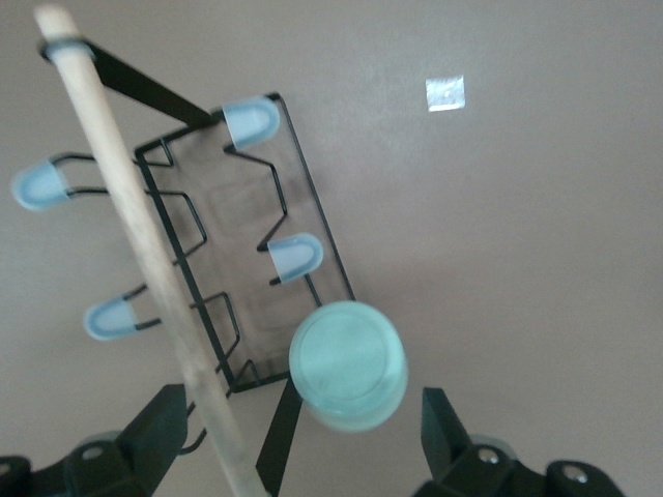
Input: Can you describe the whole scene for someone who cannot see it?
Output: A black metal rack with light blue tips on its wire arms sits against a plain greyish surface, with a pale wooden rod running along one side. A round pale green item is at one corner of the rack, and a small shiny square lies apart from it. Dark gripper fingers reach in from the bottom edge.
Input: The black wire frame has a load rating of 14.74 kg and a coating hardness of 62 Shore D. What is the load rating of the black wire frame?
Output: 14.74 kg
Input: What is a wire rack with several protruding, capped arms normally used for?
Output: It is normally used for holding or drying things such as cups or bottles placed over its arms.
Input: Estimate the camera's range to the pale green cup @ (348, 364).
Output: 222mm
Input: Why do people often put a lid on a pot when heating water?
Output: A lid traps heat and steam, so the water boils sooner and uses less energy.
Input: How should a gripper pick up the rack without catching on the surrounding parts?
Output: Grip a sturdy part of the black frame and lift slowly, keeping clear of the thin bent wires and the wooden rod.
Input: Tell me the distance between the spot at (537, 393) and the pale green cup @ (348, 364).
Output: 224mm
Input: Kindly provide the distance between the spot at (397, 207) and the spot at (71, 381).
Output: 340mm
